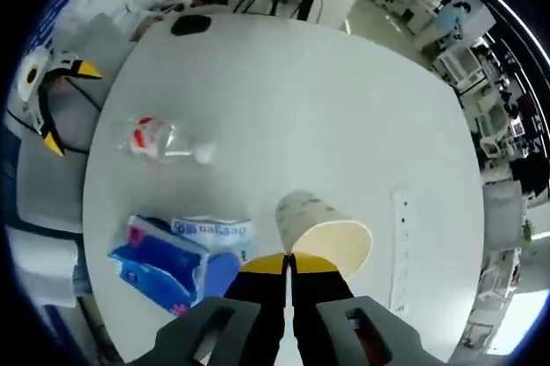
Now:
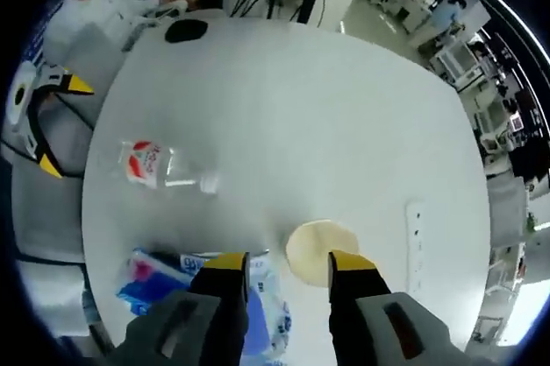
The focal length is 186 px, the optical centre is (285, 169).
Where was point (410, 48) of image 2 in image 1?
[415, 49]
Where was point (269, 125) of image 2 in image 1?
[262, 108]
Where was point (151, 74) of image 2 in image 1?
[158, 61]
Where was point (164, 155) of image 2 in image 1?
[166, 129]
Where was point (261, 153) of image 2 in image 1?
[253, 132]
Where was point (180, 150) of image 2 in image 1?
[180, 126]
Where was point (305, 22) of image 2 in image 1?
[305, 19]
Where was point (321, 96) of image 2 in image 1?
[312, 85]
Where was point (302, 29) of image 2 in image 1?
[302, 26]
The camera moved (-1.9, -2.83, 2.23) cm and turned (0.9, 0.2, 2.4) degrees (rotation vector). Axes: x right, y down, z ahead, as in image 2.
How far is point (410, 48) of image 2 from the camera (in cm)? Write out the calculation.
Match in image 1: (415, 49)
Lens distortion: too large to triangulate
Depth by eye ≈ 213.7 cm
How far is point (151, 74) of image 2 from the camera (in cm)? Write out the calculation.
Match in image 1: (158, 61)
Lens distortion: too large to triangulate
Depth by eye ≈ 24.9 cm
